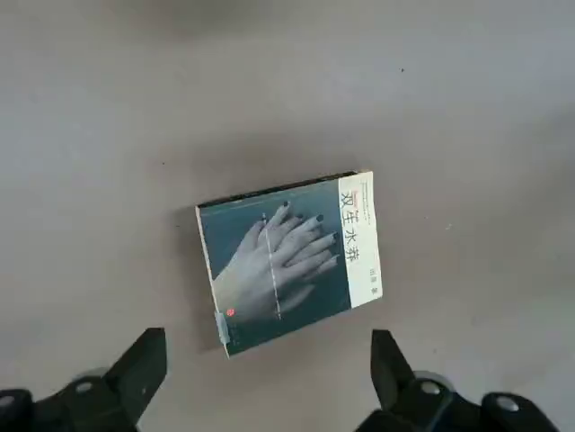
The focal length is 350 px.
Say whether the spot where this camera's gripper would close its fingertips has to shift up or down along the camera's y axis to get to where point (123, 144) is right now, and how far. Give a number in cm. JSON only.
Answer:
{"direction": "up", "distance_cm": 12.3}

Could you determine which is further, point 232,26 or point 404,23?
point 404,23

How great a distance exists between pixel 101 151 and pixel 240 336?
0.748ft

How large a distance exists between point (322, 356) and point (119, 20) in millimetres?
432

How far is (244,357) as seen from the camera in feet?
1.363

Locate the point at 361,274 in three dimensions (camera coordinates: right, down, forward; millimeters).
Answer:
(89, 66, 429)

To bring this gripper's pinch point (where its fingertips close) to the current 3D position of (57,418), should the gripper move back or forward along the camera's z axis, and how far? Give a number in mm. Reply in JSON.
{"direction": "back", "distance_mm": 66}

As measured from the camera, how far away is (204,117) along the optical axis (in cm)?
34.8

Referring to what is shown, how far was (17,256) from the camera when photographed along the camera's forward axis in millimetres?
311

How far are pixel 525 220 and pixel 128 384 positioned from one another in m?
0.613

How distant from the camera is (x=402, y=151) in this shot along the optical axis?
0.441 metres

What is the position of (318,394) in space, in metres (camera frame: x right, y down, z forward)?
(0.039, 0.231, 0.463)

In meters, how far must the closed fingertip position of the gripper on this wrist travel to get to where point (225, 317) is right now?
0.216

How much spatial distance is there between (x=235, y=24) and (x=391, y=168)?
243 mm

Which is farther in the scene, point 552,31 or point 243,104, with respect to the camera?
point 552,31

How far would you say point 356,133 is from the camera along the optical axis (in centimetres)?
41.3

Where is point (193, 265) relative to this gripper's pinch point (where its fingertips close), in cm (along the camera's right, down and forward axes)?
(-9.4, -0.3, 21.8)

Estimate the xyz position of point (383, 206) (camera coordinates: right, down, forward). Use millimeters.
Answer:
(121, -19, 447)

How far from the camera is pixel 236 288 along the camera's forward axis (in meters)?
0.360

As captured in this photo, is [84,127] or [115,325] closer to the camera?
[84,127]

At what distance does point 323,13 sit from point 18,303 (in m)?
0.417

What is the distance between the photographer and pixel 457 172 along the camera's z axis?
479 mm

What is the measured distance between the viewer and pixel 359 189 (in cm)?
40.7

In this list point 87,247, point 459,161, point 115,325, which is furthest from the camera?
point 459,161

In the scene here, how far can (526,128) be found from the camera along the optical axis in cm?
51.2

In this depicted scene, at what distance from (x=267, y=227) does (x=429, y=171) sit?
242 millimetres

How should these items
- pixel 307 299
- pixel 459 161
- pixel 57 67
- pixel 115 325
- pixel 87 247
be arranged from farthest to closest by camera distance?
pixel 459 161, pixel 307 299, pixel 115 325, pixel 87 247, pixel 57 67
